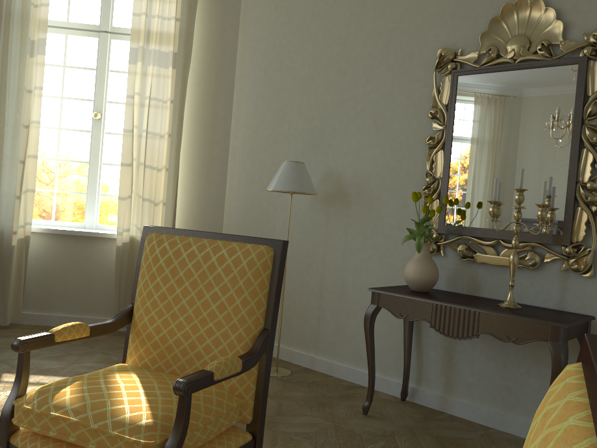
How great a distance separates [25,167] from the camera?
4839mm

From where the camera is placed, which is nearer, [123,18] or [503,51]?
[503,51]

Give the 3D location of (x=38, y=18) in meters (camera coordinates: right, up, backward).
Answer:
(-2.18, 1.72, -4.86)

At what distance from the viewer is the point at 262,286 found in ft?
6.86

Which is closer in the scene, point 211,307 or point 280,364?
point 211,307

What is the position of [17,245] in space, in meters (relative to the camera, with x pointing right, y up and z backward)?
(-2.37, -0.18, -4.90)

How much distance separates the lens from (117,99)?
543cm

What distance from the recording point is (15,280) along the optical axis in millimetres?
4919

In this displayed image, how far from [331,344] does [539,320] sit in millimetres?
1840

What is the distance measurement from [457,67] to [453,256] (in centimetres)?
121

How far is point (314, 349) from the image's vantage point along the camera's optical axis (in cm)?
441

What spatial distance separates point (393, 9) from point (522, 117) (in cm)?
130

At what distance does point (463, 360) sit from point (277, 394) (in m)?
1.21

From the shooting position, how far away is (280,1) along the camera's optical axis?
4.80 metres

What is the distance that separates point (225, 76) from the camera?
16.9ft

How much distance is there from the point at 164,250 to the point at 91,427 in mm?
776

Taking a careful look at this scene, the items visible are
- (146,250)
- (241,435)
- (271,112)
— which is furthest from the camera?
(271,112)

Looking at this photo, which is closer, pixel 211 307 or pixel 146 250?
pixel 211 307

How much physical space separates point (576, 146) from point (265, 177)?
249 cm

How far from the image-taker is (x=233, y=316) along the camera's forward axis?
6.91 ft

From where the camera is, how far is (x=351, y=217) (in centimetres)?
422

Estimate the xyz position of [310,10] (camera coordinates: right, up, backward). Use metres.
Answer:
(0.10, 1.70, -4.57)

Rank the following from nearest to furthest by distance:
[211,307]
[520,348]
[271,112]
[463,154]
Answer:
[211,307]
[520,348]
[463,154]
[271,112]
